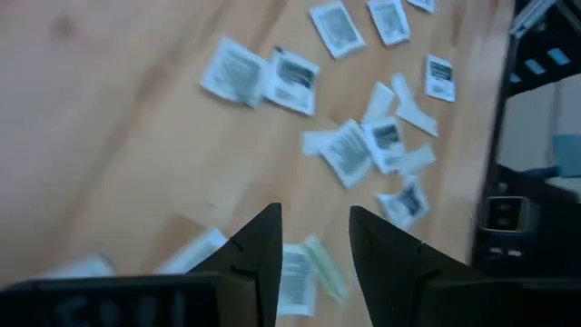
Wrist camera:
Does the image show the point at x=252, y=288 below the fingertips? yes
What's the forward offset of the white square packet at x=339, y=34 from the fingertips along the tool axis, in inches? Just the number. 9.7
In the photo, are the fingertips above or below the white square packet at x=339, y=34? below
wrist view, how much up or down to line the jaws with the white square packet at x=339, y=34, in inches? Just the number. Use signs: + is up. 3.2
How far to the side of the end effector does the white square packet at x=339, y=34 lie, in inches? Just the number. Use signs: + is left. -1.5
